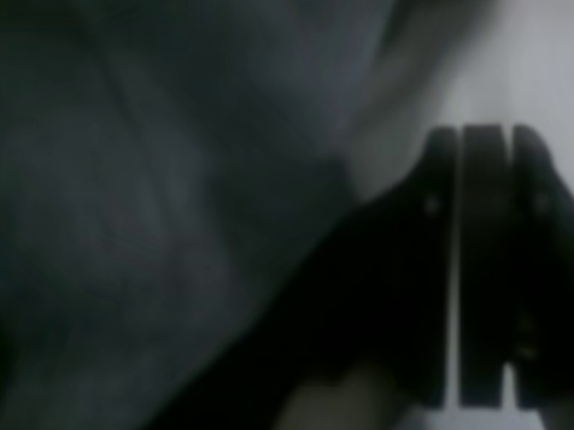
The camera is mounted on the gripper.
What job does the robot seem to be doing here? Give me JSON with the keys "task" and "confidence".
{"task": "possibly handling or moving a piece of fabric", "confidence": "low, because the view is dark and blurry"}
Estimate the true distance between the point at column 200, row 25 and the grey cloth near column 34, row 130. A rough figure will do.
4 cm
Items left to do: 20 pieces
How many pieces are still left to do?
20 pieces
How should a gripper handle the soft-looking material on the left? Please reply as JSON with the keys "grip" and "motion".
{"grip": "pinch a fold or edge gently but firmly", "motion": "lift slowly so it doesn't slip or bunch up"}
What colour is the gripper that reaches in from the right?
The gripper is black.
